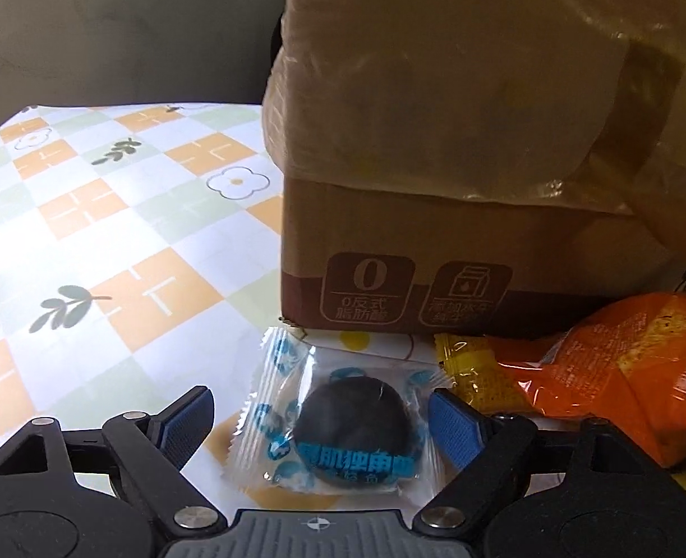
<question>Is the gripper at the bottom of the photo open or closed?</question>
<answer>The gripper is open.</answer>
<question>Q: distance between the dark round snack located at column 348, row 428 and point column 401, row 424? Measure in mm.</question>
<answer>~20 mm.</answer>
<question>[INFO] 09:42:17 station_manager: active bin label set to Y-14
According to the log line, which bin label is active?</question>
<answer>Bin label Y-14</answer>
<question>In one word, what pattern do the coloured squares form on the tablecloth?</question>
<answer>Checkered</answer>
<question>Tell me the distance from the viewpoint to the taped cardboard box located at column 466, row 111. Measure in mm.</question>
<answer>~121 mm.</answer>
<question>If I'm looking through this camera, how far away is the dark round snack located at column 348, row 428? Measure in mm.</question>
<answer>~142 mm.</answer>
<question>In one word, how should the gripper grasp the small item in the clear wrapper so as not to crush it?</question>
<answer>Gently</answer>
